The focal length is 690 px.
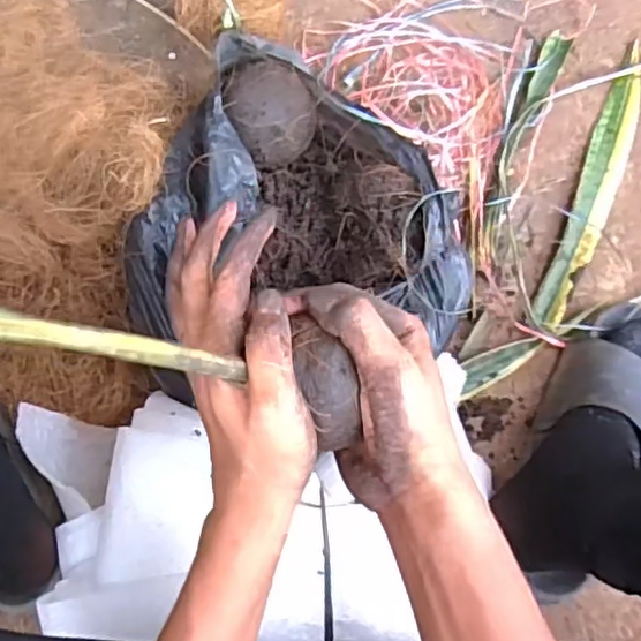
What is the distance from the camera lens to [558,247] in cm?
66.6

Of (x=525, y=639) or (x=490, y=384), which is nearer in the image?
(x=525, y=639)

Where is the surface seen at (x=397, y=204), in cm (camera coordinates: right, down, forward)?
(5.6, -9.0, 54.4)

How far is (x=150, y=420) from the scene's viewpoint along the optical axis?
52.6 centimetres

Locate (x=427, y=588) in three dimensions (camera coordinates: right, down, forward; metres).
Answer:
(0.046, 0.121, 0.333)

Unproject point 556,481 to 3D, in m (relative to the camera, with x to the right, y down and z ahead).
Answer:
(0.163, 0.113, 0.531)

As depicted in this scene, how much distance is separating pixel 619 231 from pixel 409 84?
0.767 ft

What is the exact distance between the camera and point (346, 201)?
21.66 inches

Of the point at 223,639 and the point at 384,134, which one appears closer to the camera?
the point at 223,639

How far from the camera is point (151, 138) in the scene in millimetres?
483

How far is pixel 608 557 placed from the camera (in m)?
0.48

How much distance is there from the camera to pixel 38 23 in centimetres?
62.2

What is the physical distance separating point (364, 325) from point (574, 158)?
458mm

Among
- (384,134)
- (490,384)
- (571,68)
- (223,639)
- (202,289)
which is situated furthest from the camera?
(571,68)

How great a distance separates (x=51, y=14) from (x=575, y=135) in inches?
20.33

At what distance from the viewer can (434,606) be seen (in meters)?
0.33

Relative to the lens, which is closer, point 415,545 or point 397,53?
point 415,545

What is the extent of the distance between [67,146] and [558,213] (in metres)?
0.44

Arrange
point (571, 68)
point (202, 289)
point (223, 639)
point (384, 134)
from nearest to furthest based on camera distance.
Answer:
point (223, 639) < point (202, 289) < point (384, 134) < point (571, 68)

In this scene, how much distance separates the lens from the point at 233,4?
2.006 feet

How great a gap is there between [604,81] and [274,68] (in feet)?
1.12

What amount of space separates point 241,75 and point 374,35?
185 mm

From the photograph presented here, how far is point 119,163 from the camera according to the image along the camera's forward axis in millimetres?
480
